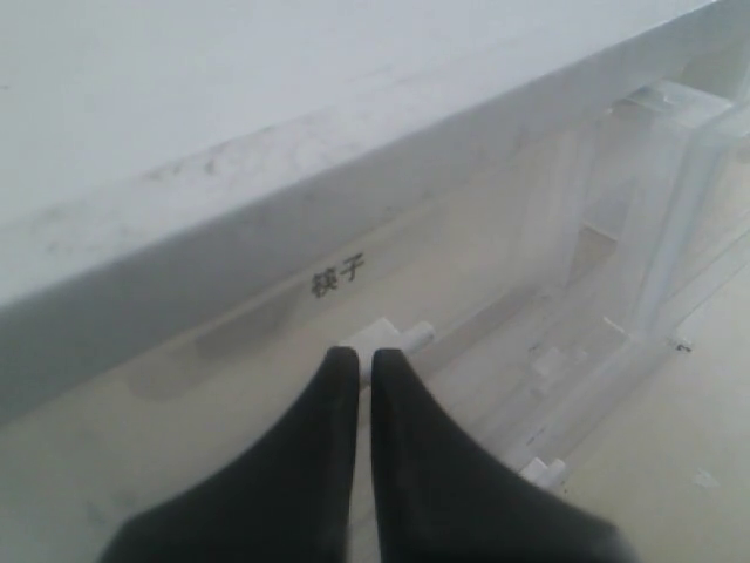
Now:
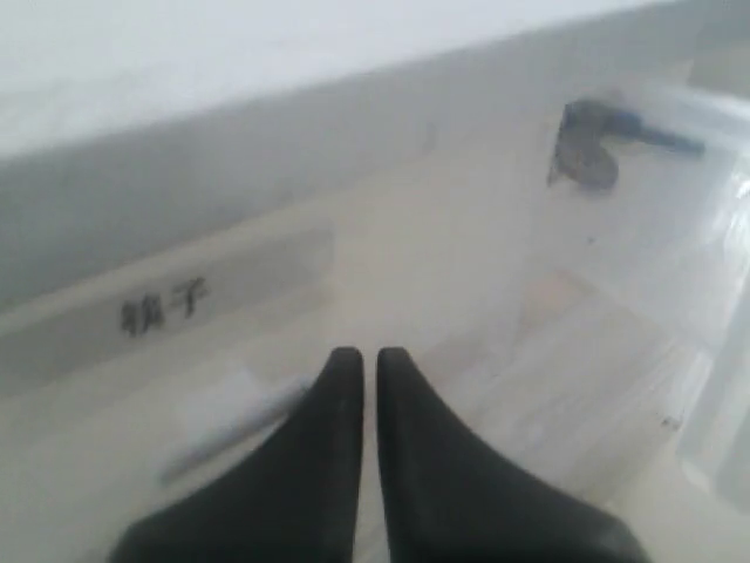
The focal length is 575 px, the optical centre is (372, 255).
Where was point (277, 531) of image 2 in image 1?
on the gripper
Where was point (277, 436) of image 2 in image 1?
on the gripper
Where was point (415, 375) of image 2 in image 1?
on the gripper
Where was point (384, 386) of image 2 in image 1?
on the gripper
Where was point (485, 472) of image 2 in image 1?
on the gripper
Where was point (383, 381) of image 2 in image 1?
on the gripper
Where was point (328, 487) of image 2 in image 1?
on the gripper
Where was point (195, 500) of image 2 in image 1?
on the gripper
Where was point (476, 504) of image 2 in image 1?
on the gripper
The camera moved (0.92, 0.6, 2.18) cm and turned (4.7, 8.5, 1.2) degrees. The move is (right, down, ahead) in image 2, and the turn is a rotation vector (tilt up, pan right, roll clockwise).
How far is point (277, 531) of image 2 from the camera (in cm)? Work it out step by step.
In image 1: it moves with the camera, so can't triangulate
Estimated depth ≈ 5.3 cm
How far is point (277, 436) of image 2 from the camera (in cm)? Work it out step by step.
In image 1: it moves with the camera, so can't triangulate
Estimated depth ≈ 8.1 cm
